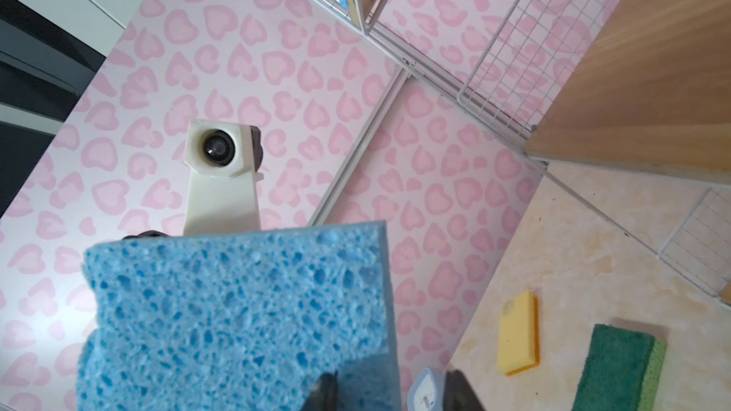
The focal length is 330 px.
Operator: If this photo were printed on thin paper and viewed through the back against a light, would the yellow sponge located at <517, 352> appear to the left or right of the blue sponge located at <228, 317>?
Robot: left
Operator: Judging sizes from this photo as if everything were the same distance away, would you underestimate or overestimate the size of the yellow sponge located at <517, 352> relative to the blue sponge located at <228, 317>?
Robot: underestimate
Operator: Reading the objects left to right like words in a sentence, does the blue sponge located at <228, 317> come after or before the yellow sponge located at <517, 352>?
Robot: before
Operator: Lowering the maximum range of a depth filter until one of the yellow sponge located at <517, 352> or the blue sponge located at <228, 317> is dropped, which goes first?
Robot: the yellow sponge
